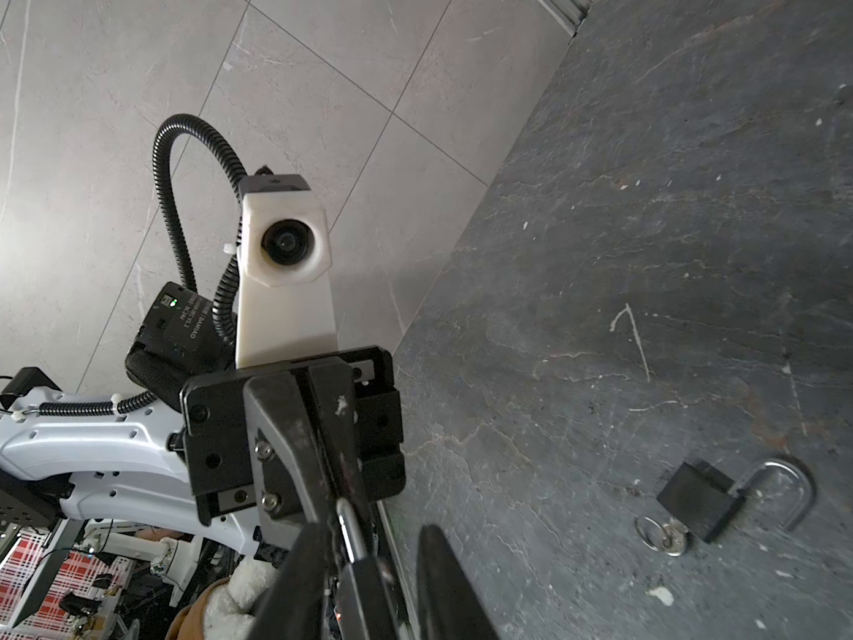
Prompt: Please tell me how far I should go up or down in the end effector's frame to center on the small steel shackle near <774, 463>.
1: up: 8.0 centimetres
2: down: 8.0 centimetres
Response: 2

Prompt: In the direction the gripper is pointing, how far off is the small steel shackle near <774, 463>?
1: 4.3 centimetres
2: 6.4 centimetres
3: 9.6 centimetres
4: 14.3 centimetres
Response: 3

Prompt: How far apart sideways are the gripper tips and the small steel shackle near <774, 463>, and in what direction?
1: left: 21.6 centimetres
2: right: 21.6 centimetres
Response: 2

